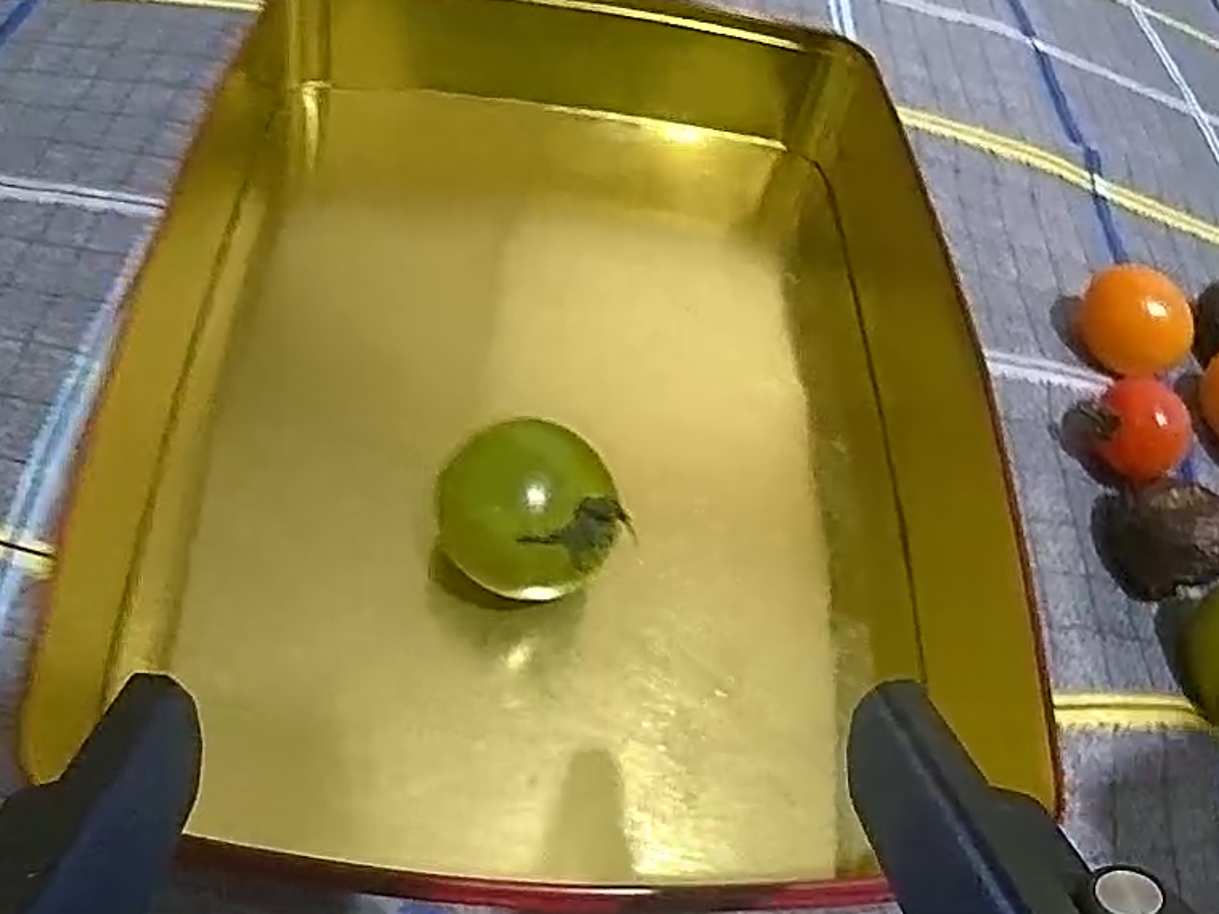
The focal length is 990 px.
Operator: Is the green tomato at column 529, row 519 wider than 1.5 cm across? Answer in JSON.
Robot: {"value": true}
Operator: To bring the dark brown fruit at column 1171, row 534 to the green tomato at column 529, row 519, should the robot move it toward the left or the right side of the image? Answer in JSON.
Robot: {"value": "left"}
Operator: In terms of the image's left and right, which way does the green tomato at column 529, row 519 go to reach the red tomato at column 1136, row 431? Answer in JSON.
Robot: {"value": "right"}
